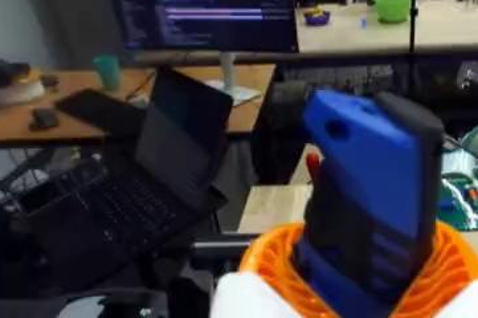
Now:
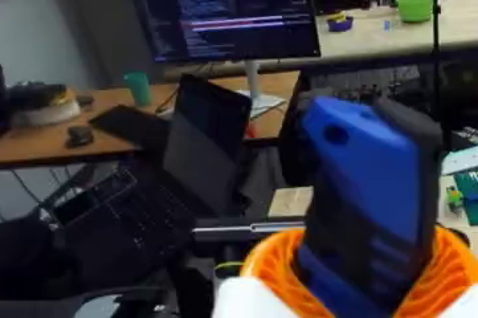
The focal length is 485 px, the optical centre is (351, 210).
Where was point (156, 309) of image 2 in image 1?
[142, 313]
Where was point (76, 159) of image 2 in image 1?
[39, 143]
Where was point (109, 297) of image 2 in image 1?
[92, 299]
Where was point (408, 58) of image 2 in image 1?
[384, 58]
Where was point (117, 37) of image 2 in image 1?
[84, 16]
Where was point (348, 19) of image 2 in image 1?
[325, 14]
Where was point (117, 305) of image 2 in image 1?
[101, 307]
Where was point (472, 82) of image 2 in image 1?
[444, 85]
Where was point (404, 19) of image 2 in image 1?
[381, 18]
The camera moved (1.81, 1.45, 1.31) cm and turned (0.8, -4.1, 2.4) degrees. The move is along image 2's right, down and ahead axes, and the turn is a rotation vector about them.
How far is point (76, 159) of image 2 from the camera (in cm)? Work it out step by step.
Same point in image 1: (39, 143)
Lens distortion: small
With the camera's turn undone = (39, 143) rotated by (-0.8, 4.1, -2.4) degrees = (84, 164)
Parallax in x = 84 - 76 = 8 px, too small to triangulate
Estimated depth ~ 143.9 cm
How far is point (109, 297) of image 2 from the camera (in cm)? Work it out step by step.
Same point in image 1: (92, 299)
Lens distortion: small
With the camera's turn undone = (92, 299) rotated by (-0.8, 4.1, -2.4) degrees = (138, 313)
Parallax in x = 138 - 109 = 29 px
Pixels from centre = 138 - 351 = -213 px
Depth = (focal length * move right - pixels from centre * move ahead) / parallax = (485 * 1.81 - (-213) * 1.31) / 29 = (877.85 - (-279.03)) / 29 = 1156.88 / 29 = 39.9 cm
